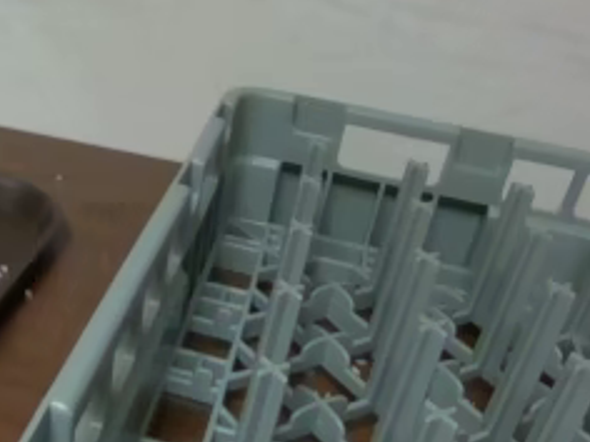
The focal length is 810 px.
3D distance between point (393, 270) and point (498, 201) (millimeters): 84
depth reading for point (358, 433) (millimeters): 377
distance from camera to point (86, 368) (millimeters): 230
